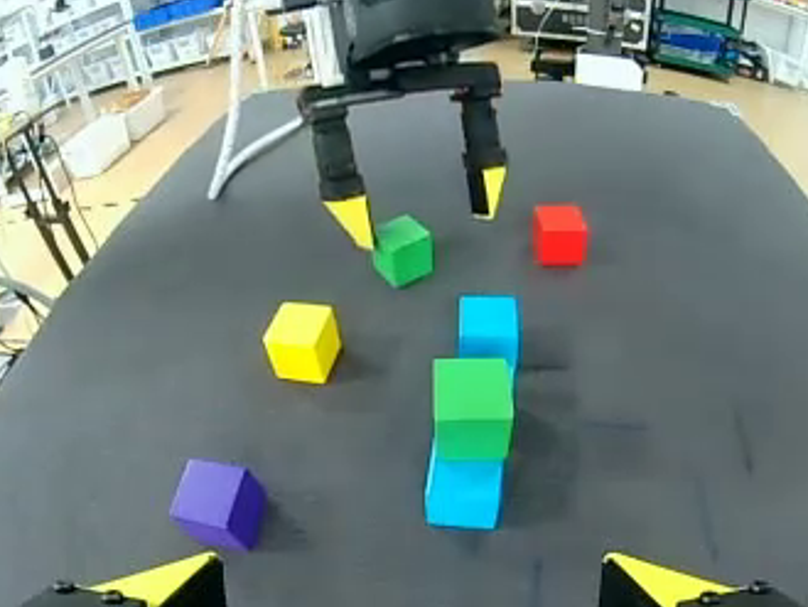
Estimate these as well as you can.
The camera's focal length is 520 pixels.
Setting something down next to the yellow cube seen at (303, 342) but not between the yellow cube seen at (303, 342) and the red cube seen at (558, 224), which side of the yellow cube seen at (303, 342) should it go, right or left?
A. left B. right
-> A
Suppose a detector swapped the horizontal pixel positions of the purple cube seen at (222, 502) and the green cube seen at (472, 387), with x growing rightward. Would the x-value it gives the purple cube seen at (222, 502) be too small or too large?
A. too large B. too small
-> A
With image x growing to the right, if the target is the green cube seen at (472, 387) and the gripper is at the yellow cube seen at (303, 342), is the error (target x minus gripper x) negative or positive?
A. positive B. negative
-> A
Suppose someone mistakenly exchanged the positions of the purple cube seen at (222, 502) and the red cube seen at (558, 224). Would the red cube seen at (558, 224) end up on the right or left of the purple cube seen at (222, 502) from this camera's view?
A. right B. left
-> B
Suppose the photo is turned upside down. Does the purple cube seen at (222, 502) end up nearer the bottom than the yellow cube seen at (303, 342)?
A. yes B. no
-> B
